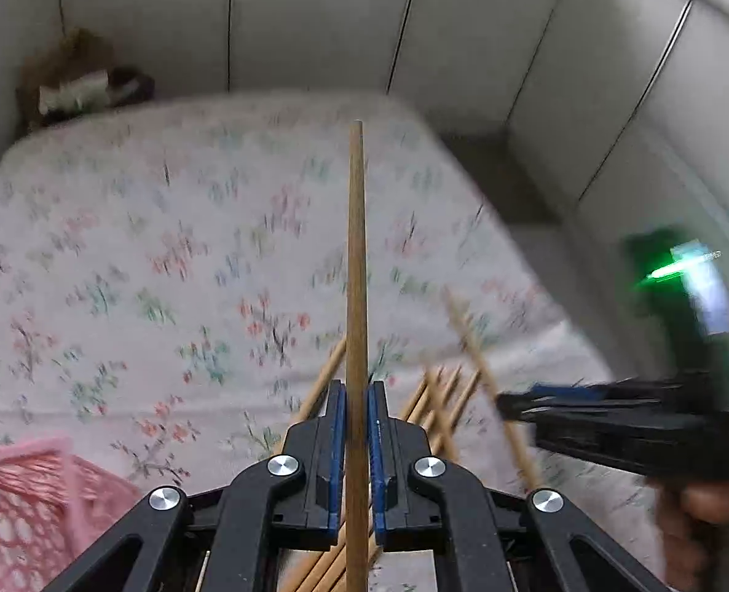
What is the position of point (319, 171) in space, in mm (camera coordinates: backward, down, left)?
(-365, -125, 44)

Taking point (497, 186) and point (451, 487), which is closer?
point (451, 487)

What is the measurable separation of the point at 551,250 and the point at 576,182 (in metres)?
0.190

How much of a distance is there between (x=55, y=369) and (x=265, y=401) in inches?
6.43

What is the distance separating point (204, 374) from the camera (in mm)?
232

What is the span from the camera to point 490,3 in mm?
692

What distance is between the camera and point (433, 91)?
0.909m

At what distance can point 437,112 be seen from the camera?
0.970 meters

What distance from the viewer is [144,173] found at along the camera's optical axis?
32.4 cm

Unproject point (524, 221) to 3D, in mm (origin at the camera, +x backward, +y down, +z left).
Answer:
(-898, -192, -408)

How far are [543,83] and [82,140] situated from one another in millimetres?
1048

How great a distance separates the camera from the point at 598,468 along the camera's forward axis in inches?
9.12

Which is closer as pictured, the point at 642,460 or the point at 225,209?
the point at 642,460

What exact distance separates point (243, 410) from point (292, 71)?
2.698 feet

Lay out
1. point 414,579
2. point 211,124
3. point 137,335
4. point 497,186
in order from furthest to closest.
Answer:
point 497,186 → point 211,124 → point 137,335 → point 414,579

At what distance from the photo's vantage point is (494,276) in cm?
32.9

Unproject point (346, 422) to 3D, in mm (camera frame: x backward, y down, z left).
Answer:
(-106, 37, 5)

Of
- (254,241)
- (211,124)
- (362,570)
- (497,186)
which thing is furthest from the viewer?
(497,186)

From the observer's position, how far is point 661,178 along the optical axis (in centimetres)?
56.6

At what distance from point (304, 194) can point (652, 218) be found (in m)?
0.713

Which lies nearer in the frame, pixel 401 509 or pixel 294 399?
pixel 401 509

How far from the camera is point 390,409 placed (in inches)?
9.59

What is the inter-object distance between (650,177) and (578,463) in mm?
678
